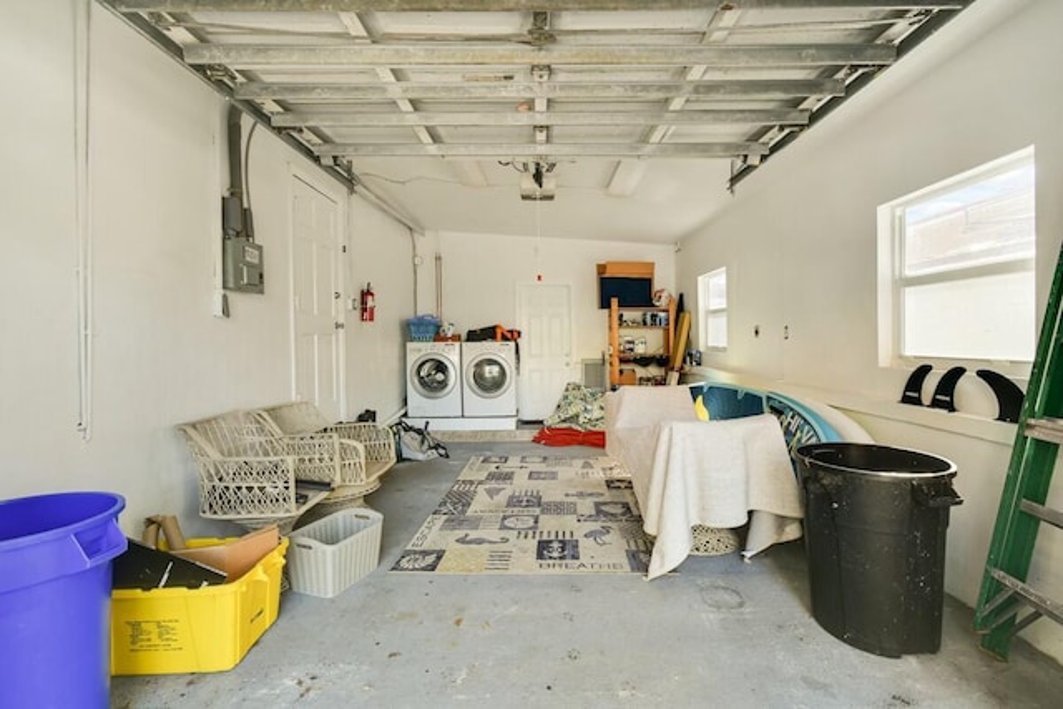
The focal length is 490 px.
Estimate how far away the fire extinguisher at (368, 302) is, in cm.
449.2
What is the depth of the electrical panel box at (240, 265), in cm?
261.0
